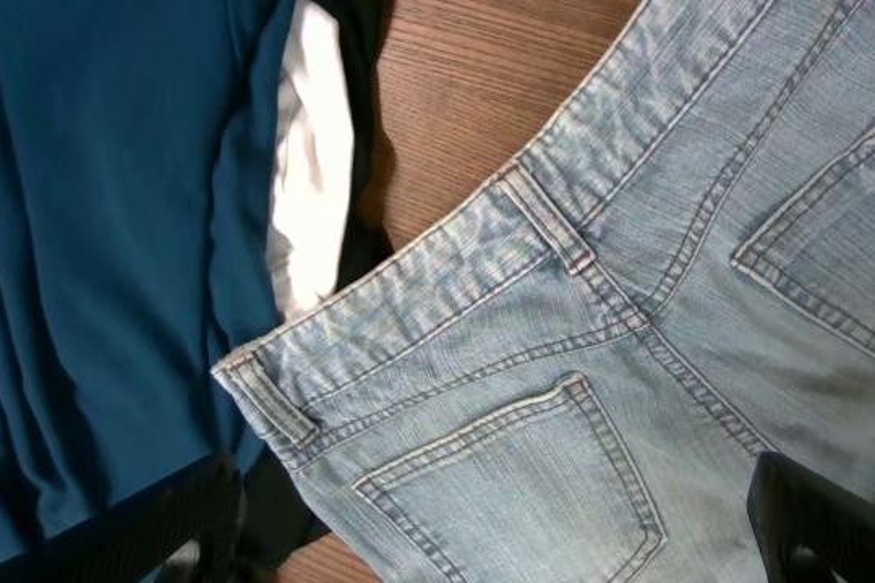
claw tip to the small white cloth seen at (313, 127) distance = 0.177 meters.
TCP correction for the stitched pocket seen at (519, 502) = Right: 0.011 meters / down: 0.153 meters.
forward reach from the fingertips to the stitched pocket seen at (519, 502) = 0.133 meters.
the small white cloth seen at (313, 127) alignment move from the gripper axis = Left: 0.077 meters / up: 0.038 meters.
